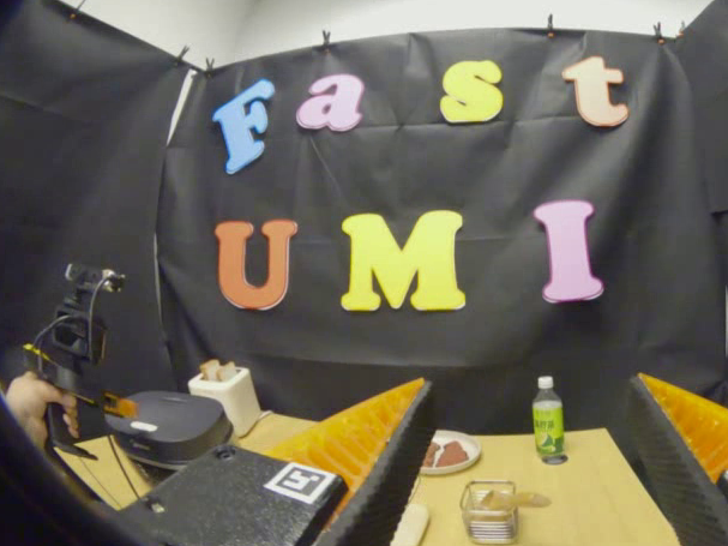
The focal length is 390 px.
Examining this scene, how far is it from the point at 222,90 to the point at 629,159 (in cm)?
149.0

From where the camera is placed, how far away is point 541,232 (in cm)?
94.6

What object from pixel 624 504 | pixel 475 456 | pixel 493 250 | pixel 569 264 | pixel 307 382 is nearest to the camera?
pixel 624 504

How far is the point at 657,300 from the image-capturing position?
2.690ft

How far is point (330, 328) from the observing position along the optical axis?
1.138m

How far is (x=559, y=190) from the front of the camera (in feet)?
3.073

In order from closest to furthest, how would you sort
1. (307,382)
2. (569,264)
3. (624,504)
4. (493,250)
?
(624,504)
(569,264)
(493,250)
(307,382)

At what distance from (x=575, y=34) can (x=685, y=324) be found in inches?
44.79

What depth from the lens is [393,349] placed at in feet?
3.511

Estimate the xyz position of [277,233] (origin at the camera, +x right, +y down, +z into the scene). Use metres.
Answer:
(-0.280, -0.129, 1.214)

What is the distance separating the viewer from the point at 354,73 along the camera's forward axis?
1.177 meters

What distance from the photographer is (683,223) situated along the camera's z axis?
786mm

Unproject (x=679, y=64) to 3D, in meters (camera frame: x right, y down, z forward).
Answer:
(0.948, -0.782, 0.777)

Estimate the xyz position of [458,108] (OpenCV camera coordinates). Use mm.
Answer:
(254, -555, 1052)

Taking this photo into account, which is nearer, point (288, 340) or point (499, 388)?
point (499, 388)

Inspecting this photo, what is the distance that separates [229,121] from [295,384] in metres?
1.023

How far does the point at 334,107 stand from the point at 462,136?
1.476 ft

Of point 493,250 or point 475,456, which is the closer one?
point 475,456

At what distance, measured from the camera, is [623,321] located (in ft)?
2.830

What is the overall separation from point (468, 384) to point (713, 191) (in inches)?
36.86

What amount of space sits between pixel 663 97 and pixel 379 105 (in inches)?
35.80

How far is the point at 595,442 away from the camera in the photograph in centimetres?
69.9

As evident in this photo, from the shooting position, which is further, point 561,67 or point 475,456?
point 561,67
